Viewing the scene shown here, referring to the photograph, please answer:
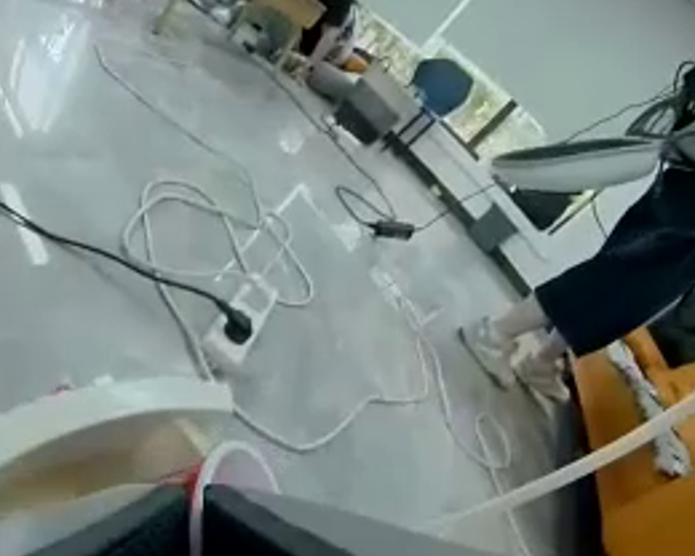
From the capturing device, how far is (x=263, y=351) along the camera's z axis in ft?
1.89

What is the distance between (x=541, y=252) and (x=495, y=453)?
96.53 inches

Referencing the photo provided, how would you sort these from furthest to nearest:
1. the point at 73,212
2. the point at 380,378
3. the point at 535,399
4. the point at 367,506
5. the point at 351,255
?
1. the point at 535,399
2. the point at 351,255
3. the point at 380,378
4. the point at 367,506
5. the point at 73,212

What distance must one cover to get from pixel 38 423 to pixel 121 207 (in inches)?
19.11

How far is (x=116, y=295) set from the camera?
428 millimetres

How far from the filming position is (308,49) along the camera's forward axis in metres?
2.71

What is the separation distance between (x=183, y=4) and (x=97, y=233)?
7.802ft

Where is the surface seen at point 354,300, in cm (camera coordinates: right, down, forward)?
(1.6, 4.9, 91.8)

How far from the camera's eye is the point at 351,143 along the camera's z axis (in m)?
2.24

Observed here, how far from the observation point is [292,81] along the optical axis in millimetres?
2410

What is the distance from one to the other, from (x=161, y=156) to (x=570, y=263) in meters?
3.09

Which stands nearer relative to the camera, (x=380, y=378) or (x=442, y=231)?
(x=380, y=378)

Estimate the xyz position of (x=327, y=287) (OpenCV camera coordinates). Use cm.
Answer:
(-4.0, 1.9, 86.2)

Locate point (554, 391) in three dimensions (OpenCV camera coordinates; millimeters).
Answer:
(785, 405, 1529)

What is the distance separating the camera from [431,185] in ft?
10.96

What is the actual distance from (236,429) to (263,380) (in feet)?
0.32

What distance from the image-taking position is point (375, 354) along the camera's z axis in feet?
2.74

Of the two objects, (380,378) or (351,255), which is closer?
(380,378)

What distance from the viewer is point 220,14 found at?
2.42 meters

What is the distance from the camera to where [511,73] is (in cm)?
315.7

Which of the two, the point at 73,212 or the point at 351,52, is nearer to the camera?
the point at 73,212

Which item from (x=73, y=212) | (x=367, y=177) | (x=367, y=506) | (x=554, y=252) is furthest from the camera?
(x=554, y=252)

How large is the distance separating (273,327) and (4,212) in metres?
0.43
